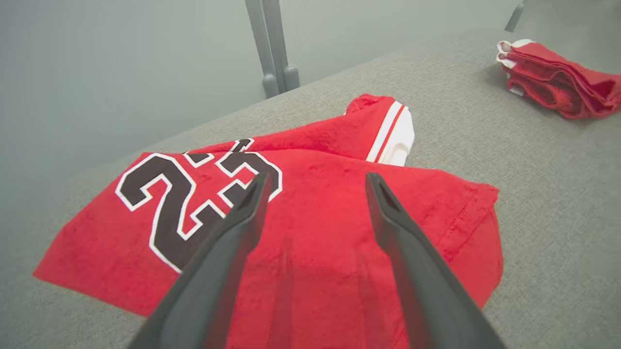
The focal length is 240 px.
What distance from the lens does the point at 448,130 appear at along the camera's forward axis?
0.960 ft

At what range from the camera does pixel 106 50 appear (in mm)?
433

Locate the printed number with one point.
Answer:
(172, 205)

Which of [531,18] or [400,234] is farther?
[531,18]

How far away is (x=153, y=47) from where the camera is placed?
1.535 feet

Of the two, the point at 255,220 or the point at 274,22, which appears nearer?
the point at 255,220

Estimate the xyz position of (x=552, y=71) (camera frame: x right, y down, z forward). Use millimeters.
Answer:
(310, -121, 284)

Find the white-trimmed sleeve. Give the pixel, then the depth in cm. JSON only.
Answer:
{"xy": [391, 131], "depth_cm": 23.3}

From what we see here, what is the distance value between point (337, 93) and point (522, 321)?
12.89 inches

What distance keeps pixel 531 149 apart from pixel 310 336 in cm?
31.7

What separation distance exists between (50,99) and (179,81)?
0.241 meters

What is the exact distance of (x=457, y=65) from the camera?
38.7 centimetres

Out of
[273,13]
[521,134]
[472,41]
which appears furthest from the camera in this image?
[273,13]

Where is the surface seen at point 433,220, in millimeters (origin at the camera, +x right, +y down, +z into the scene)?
(106, 46, 202)

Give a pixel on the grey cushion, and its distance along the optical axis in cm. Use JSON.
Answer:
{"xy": [543, 203], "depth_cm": 23.0}

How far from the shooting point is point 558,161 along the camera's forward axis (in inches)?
10.23

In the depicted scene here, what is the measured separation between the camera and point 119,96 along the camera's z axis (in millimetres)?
496

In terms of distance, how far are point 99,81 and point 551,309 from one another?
0.740m

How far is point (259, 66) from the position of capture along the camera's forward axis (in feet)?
1.994

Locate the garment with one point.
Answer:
(335, 252)

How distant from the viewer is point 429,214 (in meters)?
0.203
